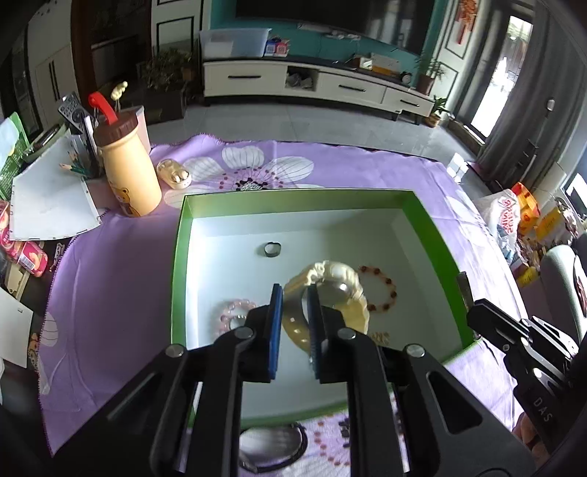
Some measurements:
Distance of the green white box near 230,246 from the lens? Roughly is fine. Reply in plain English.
That's 26 centimetres.
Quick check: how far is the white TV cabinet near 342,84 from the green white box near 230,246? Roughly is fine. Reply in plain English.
Looks like 175 centimetres.
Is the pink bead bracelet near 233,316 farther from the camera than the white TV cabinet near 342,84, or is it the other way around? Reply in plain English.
The white TV cabinet is farther.
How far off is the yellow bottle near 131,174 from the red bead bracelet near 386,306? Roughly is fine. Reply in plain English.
About 35 centimetres apart.
